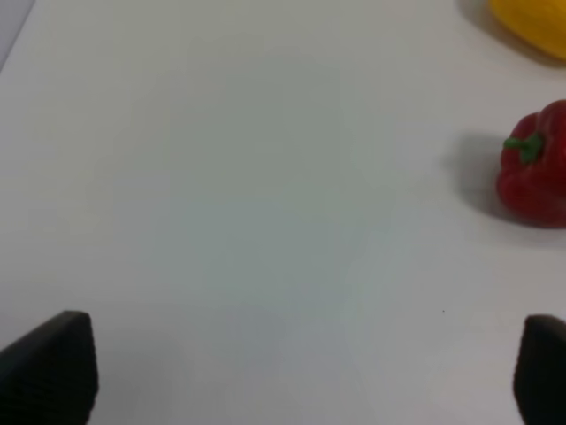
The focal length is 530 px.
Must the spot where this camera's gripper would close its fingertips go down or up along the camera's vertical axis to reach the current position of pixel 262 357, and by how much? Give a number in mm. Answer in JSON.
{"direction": "down", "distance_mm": 54}

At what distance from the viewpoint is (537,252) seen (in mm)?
373

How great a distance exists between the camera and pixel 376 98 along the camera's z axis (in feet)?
1.370

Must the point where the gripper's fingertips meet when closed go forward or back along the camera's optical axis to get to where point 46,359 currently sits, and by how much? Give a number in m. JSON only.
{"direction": "back", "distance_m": 0.023}

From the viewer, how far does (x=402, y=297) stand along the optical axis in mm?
348

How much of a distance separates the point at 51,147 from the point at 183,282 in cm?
13.0

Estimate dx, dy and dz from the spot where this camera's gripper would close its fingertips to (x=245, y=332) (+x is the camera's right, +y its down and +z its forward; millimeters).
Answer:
(-29, 41, 203)

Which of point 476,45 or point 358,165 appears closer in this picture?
point 358,165

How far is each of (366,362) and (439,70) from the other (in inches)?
9.74

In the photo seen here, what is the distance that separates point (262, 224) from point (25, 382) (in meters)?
0.266

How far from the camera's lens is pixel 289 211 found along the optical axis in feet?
1.198

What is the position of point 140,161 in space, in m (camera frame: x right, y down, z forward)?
(-0.100, -0.037, 0.365)

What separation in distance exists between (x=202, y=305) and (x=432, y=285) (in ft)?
0.492

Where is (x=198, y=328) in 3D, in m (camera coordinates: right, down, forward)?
(-0.054, 0.068, 0.324)

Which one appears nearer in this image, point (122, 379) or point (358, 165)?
point (122, 379)

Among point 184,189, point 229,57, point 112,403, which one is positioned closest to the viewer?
point 112,403

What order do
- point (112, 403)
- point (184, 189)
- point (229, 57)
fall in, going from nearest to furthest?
point (112, 403) → point (184, 189) → point (229, 57)

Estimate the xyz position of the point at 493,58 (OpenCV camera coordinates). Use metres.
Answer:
(0.172, -0.131, 0.452)

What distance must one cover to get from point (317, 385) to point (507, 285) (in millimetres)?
145

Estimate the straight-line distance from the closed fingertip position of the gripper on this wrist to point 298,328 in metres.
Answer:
0.211

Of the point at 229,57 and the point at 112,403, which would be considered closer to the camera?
the point at 112,403

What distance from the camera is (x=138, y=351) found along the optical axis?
31.4 centimetres

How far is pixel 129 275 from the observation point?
331 mm

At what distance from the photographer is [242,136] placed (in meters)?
0.384

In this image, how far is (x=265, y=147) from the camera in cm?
38.4

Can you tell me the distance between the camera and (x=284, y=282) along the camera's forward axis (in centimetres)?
34.3

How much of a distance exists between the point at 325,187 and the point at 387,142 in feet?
0.210
